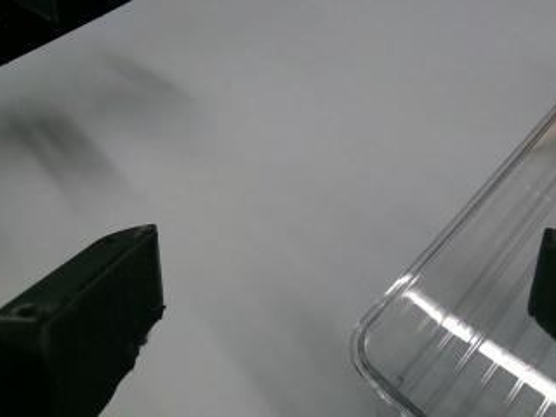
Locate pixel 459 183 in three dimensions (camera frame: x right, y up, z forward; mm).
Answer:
(103, 14, 206)

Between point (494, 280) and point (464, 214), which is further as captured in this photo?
point (464, 214)

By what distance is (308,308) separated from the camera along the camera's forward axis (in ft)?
0.61

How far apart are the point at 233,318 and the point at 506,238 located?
0.14 meters

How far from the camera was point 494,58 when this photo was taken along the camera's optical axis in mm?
264

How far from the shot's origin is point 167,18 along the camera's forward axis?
460mm

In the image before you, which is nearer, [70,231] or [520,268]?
[520,268]

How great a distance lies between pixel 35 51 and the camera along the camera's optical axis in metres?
0.50

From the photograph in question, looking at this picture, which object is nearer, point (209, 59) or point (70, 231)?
point (70, 231)

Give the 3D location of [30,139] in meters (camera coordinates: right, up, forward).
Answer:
(-0.225, 0.063, 0.361)

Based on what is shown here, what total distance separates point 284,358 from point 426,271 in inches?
3.15

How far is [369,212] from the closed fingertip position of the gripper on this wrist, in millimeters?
105

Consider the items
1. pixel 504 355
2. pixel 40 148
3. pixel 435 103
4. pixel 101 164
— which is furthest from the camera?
pixel 40 148

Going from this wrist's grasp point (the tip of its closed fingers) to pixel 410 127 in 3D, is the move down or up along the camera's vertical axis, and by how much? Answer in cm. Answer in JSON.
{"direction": "up", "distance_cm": 6.0}

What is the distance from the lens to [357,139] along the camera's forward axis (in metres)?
0.25

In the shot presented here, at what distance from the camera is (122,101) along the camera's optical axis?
363 mm

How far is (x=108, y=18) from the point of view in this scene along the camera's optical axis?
510 mm

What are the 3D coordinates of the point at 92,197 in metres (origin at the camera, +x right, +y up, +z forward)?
(-0.134, 0.008, 0.286)

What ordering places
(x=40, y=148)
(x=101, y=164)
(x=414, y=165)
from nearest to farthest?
(x=414, y=165)
(x=101, y=164)
(x=40, y=148)

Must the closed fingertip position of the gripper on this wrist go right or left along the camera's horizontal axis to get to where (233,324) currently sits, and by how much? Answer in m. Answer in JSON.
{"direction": "left", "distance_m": 0.039}

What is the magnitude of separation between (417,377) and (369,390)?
0.069 feet

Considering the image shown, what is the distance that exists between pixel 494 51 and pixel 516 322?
21.1 cm

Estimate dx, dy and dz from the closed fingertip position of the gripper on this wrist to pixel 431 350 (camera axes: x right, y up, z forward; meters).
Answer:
(0.049, -0.055, 0.046)

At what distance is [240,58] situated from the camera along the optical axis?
0.36 metres

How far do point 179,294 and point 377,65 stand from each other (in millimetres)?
225

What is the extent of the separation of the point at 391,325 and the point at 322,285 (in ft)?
0.13

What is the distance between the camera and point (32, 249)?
0.27 m
